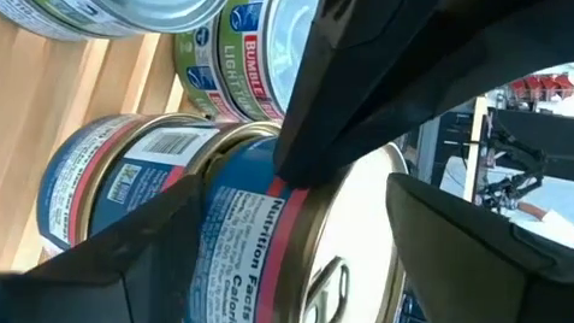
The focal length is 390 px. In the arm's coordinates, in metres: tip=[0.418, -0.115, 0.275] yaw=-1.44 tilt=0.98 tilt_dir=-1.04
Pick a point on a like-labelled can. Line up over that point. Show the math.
Like-labelled can: at (104, 185)
Spot straight below the gripper: (289, 197)
Offset right in the picture ≈ -0.015 m
Offset up in the picture ≈ -0.001 m
Picture right, in the arm's axes = (cos(yaw), sin(yaw)) = (cos(-1.44), sin(-1.44)) = (0.130, -0.991)
Picture up, in the arm's axes = (-sin(yaw), cos(yaw)) = (0.991, 0.130)
Move = offset right × picture right + offset up × picture up = -0.015 × (0.130, -0.991) + (-0.001) × (0.991, 0.130) = (-0.003, 0.015) m
Goal = tip + move = (0.418, -0.115) + (-0.003, 0.015) = (0.415, -0.100) m
Distance to move = √((-0.003)² + 0.015²) = 0.015 m
Lined up before moving (within 0.02 m)? 0.015 < 0.02, so yes
